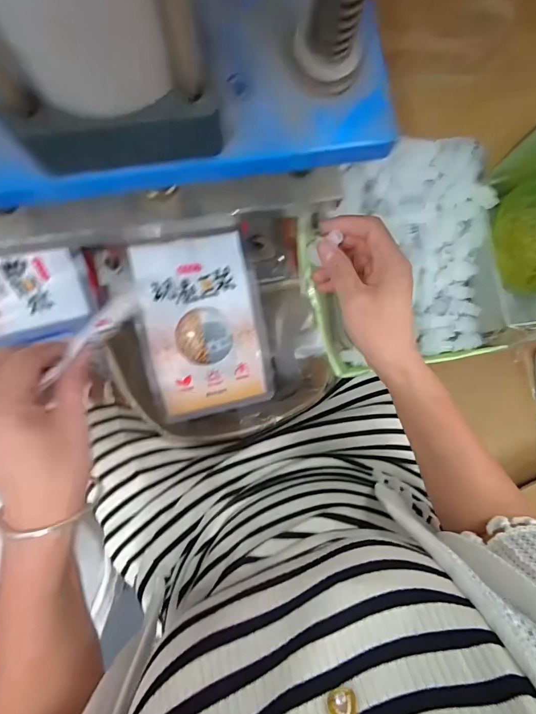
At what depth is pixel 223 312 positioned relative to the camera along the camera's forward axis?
0.367 meters

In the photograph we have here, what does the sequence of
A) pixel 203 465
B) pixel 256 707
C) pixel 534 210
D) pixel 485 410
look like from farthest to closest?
pixel 485 410, pixel 203 465, pixel 534 210, pixel 256 707

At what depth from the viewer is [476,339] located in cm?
39.9

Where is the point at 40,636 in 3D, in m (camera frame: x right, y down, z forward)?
(-0.154, 0.194, 0.270)

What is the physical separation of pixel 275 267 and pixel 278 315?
142mm

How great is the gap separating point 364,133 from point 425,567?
248 mm

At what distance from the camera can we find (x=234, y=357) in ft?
1.228

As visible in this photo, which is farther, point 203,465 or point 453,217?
point 203,465

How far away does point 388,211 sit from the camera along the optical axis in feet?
1.311

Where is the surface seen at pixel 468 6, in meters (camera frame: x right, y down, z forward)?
(0.113, -0.192, 0.228)

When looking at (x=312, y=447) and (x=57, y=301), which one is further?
(x=312, y=447)

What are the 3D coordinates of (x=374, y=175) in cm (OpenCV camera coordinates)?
(10.4, -16.9, 38.5)

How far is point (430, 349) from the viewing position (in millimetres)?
394

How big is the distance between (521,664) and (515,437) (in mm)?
868

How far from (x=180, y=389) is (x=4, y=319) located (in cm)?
16.6

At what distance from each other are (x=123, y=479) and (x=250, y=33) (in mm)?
447

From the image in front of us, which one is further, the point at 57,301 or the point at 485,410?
the point at 485,410

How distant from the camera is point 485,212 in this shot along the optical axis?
0.367 metres

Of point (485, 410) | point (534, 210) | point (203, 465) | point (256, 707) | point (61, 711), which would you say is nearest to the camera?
point (256, 707)

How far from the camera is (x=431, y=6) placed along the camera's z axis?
0.749 feet

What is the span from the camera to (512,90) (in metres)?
0.265

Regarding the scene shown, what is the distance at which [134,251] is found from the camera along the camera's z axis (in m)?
0.354
